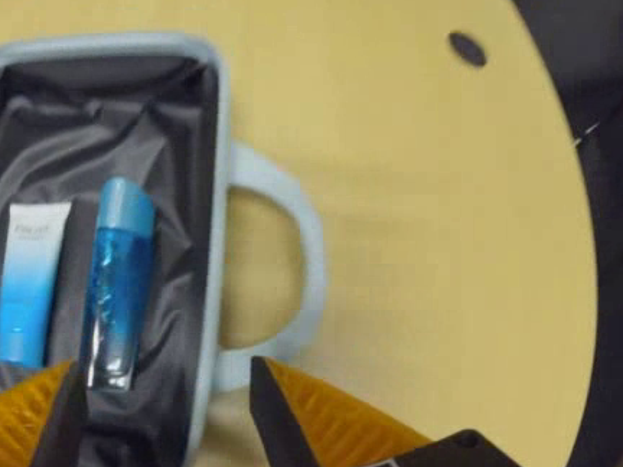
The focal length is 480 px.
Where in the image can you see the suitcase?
(9, 141)

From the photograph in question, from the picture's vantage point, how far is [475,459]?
9.1cm

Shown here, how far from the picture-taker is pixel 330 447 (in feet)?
0.348

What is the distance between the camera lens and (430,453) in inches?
3.70

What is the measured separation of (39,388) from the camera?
116 millimetres

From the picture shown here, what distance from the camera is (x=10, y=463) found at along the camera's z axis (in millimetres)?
79

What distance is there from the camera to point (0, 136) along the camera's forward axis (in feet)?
0.929

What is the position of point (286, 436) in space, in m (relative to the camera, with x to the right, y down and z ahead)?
(-0.003, 0.061, 0.116)

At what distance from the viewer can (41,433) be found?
3.73 inches

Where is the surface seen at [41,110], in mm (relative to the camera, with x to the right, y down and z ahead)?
(-193, -104, 295)

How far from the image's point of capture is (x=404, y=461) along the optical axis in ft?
0.298
